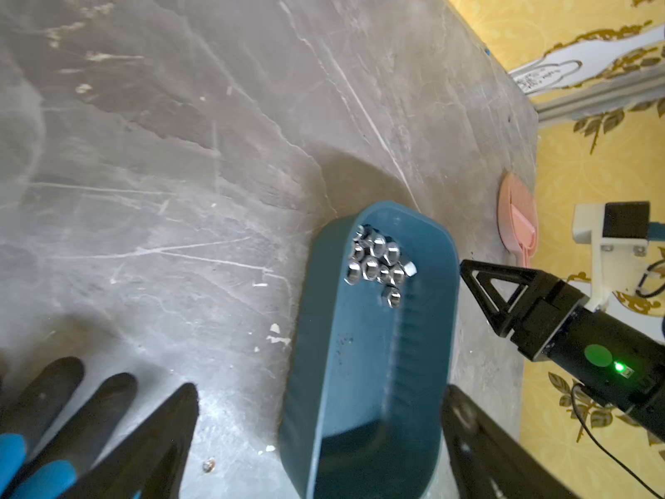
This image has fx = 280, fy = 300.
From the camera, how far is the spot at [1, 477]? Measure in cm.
11.2 cm
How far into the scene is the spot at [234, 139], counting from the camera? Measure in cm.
21.2 cm
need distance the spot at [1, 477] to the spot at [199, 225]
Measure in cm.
14.4 cm
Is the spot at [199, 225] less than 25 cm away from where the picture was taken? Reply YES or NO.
YES
